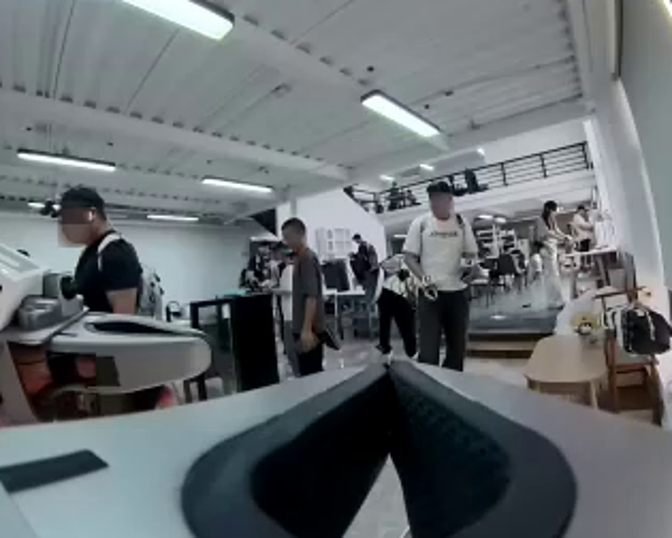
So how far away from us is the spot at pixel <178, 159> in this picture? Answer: about 14.3 feet
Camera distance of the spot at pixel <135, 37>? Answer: about 6.0 feet
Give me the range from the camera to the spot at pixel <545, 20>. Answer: about 5.4 feet
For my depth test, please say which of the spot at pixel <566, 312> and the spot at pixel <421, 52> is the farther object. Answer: the spot at pixel <566, 312>
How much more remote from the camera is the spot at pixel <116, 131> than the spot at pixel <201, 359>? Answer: about 9.2 feet
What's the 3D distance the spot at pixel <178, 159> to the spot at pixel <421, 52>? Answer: about 12.2 feet
